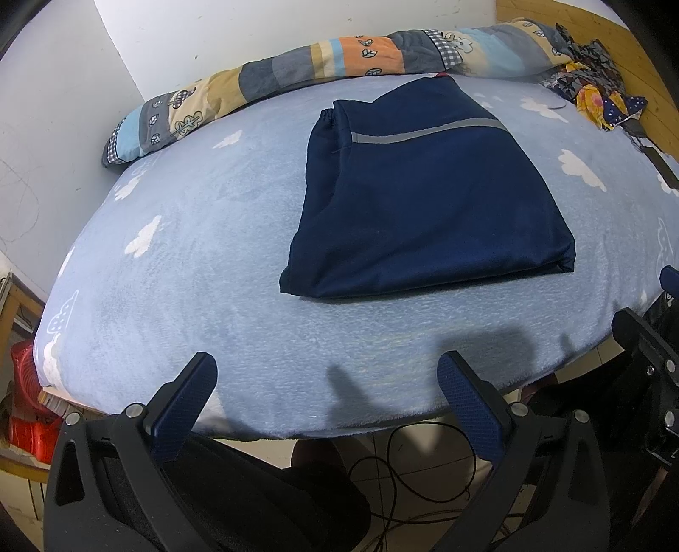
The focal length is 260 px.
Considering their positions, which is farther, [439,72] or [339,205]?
[439,72]

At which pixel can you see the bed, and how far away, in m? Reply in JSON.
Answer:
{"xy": [178, 263], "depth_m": 0.286}

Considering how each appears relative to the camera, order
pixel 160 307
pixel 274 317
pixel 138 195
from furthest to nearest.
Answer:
1. pixel 138 195
2. pixel 160 307
3. pixel 274 317

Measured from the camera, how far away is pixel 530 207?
0.17 m

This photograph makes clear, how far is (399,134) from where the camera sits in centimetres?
25.4

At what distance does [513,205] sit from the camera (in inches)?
7.04

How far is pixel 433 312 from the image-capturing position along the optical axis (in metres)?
0.19

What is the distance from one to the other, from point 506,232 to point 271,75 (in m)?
0.71

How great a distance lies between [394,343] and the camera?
0.622 feet

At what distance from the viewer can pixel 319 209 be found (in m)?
0.22

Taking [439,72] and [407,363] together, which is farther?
[439,72]

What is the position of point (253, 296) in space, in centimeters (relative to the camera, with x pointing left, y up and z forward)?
(6.6, -1.7, 22.9)

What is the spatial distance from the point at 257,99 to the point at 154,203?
1.561 ft

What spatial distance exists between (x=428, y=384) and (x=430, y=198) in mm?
148

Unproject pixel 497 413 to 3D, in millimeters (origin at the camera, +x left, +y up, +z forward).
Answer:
(-52, -42, 61)

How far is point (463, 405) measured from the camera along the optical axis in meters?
0.08

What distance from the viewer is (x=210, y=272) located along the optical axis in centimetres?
25.9

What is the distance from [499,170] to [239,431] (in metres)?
0.34
